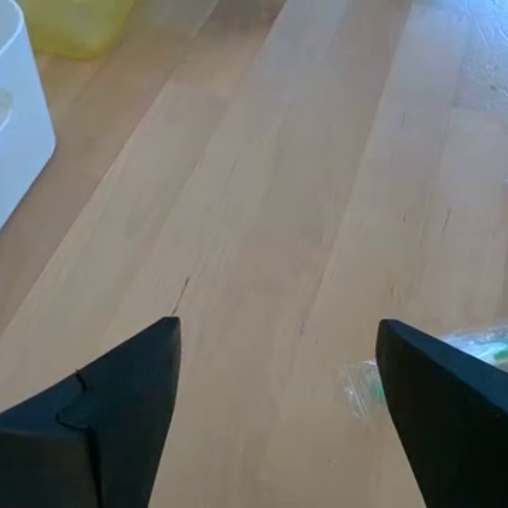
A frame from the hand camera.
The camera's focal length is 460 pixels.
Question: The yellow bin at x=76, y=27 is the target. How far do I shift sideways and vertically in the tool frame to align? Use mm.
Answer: You'd move 116 millimetres to the left and 97 millimetres up.

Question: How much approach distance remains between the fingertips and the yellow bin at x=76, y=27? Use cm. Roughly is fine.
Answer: 24 centimetres along the approach axis.

